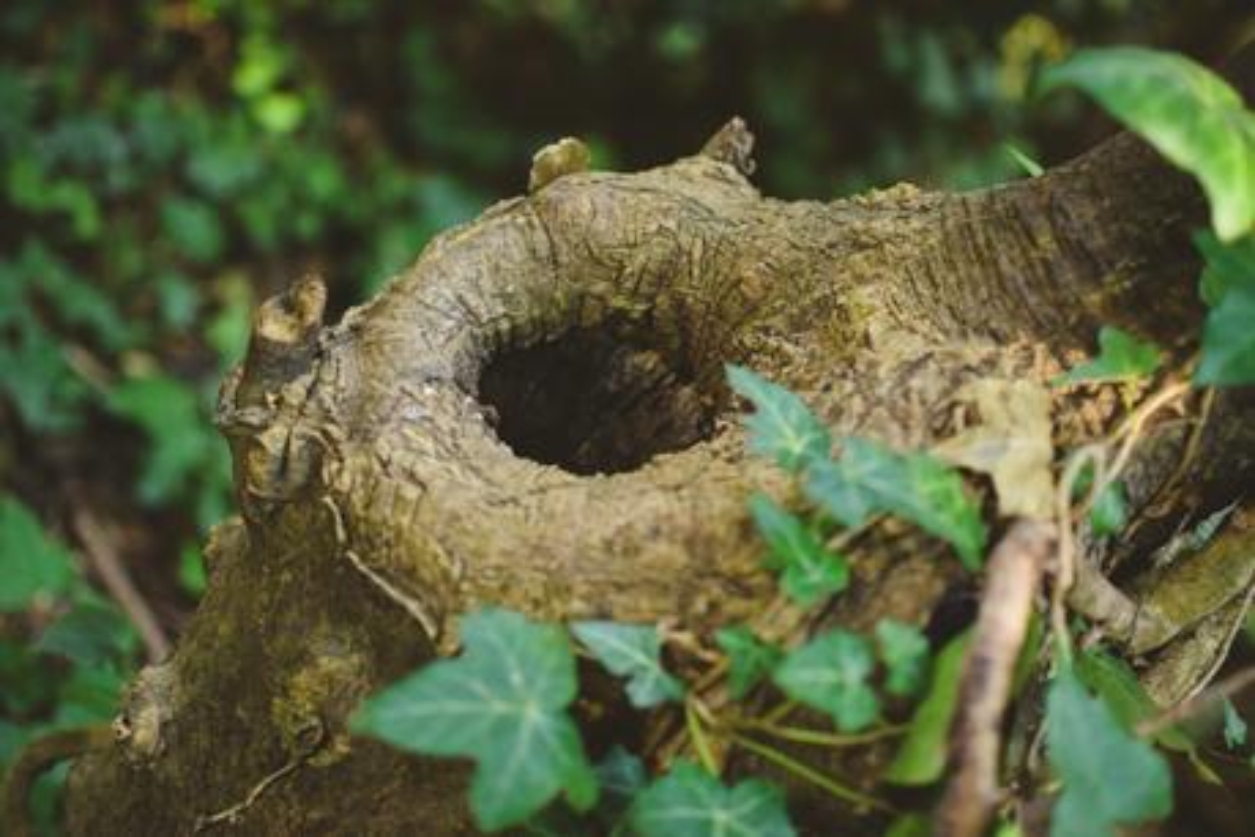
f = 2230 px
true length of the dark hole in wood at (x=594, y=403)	7.6 cm
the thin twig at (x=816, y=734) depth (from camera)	56.9 cm
